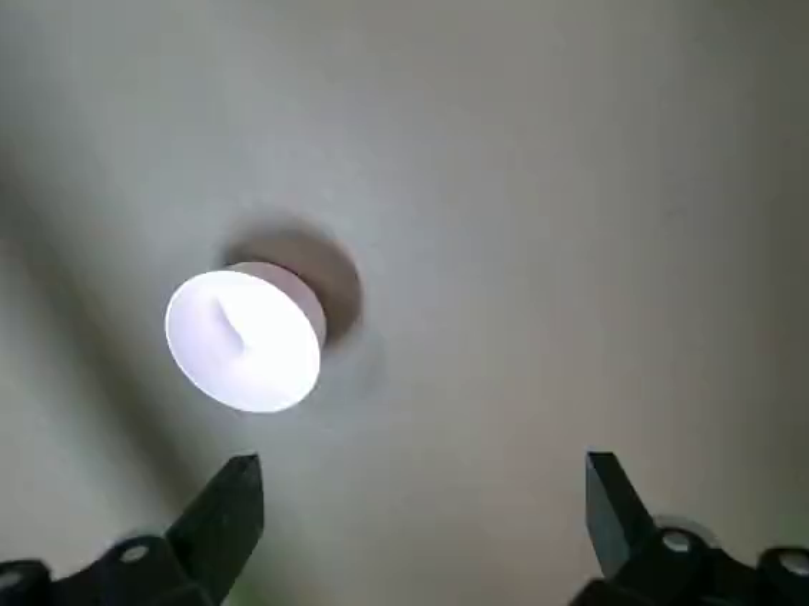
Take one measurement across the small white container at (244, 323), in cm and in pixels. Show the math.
Actual span: about 11.4 cm
Edges: (166, 337), (324, 337)
Apparent span = 324 - 166 = 158 px
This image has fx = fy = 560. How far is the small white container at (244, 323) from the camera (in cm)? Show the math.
Distance = focal length * actual span / apparent span = 560 * 11.4 / 158 = 40.4 cm
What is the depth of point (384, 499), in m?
0.503
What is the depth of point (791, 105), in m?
0.332
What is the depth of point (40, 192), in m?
0.424
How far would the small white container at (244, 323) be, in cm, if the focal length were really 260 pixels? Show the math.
Distance = focal length * actual span / apparent span = 260 * 11.4 / 158 = 18.8 cm
